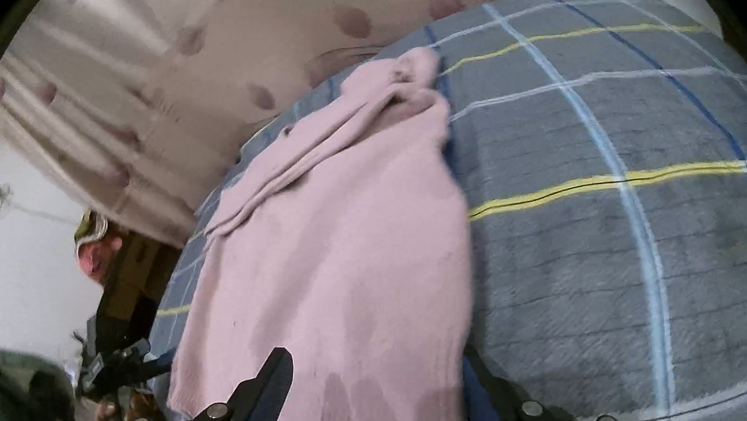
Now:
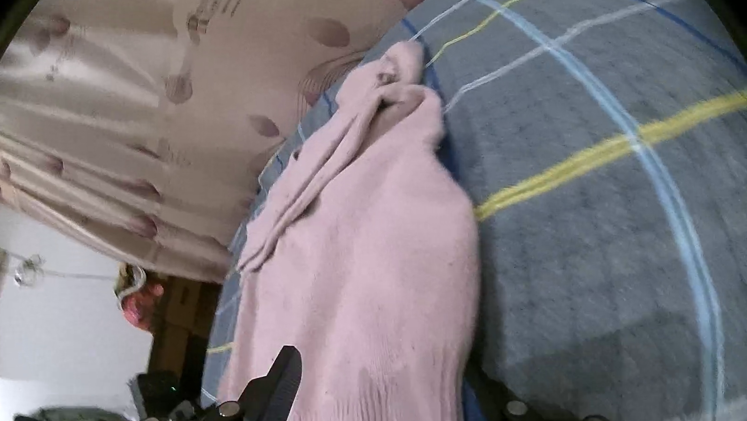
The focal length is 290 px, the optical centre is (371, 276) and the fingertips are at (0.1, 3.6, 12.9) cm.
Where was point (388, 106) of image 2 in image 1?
[399, 102]
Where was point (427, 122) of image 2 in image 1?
[433, 125]
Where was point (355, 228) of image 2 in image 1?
[343, 209]
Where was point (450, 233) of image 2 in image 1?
[442, 229]
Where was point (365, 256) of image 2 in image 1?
[350, 238]
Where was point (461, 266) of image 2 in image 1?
[451, 261]
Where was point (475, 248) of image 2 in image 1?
[466, 246]
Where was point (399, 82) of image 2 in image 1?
[413, 83]
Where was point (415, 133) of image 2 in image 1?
[420, 133]
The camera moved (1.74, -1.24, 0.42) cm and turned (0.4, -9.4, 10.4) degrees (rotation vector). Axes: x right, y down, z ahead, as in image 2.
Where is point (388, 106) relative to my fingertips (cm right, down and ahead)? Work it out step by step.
Same point in image 1: (399, 102)
Lens distortion: too large to triangulate
Estimated depth ≈ 21.4 cm
Right of the camera ≈ 1.4 cm
Down from the camera ≈ -14.3 cm
From the fingertips = (right, down, depth) - fingertips = (1.4, -14.3, 21.4) - (0.1, 3.6, 12.9) = (1.3, -17.9, 8.5) cm
Between the fingers? no
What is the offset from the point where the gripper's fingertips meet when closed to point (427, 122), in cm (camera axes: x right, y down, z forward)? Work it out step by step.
Same point in image 1: (433, 125)
Lens distortion: significant, but it mostly cancels in the depth
Corrected for the turn = (433, 125) rotated by (-0.4, 9.4, -10.4) degrees = (454, 108)
Parallax in x = 454 - 427 = 27 px
Pixels from centre = 454 - 371 = 83 px
Depth = (focal length * move right - pixels from centre * move ahead) / parallax = (290 * 1.74 - 83 * 0.42) / 27 = (504.6 - 34.86) / 27 = 469.74 / 27 = 17.4 cm
Right of the camera ≈ 3.7 cm
Down from the camera ≈ -10.4 cm
From the fingertips = (right, down, depth) - fingertips = (3.7, -10.4, 17.4) - (0.1, 3.6, 12.9) = (3.6, -14.0, 4.5) cm
Between the fingers? no
